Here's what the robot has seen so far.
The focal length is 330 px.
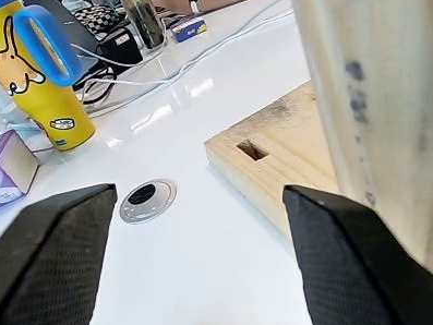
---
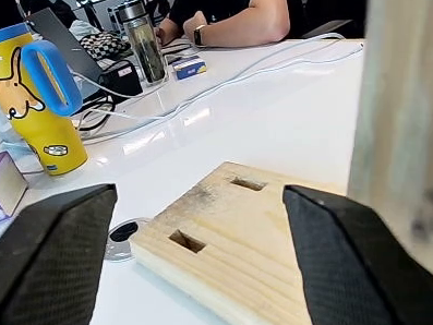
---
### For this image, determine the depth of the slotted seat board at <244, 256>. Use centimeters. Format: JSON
{"result_cm": 22.8}

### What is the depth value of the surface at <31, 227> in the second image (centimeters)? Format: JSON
{"result_cm": 6.4}

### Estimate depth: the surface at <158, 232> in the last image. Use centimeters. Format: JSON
{"result_cm": 26.7}

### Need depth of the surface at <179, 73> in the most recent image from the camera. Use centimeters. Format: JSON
{"result_cm": 79.7}

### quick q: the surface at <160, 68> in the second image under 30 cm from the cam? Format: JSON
{"result": false}

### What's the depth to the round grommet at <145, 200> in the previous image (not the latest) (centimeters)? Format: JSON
{"result_cm": 30.6}

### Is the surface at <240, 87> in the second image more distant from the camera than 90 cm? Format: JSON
{"result": false}

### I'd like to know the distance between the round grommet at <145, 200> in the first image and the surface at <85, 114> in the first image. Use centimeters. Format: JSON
{"result_cm": 25.5}

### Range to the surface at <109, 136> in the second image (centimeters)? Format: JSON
{"result_cm": 57.8}

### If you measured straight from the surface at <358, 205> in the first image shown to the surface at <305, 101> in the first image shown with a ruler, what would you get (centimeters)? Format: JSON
{"result_cm": 23.8}

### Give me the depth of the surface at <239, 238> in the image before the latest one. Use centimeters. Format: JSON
{"result_cm": 23.5}

